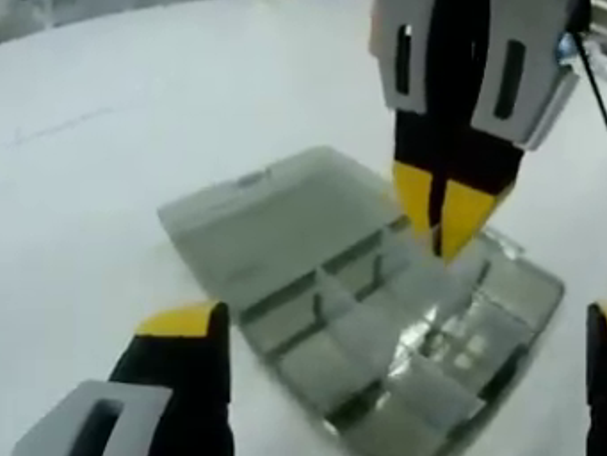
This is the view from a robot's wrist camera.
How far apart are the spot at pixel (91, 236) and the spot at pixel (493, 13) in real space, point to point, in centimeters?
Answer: About 31.9 centimeters.
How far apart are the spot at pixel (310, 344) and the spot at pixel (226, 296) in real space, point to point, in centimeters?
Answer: About 5.8 centimeters.
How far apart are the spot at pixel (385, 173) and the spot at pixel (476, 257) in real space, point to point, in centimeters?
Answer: About 14.2 centimeters.
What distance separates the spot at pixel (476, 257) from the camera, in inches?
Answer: About 9.7 inches.
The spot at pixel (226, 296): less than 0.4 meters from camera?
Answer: Yes.
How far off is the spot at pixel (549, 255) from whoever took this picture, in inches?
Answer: About 10.8 inches.
